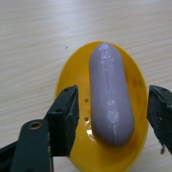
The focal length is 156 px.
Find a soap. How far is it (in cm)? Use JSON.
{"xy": [109, 94], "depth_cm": 11.9}
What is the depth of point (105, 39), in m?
0.250
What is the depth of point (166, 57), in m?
0.227
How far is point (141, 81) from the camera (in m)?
0.149
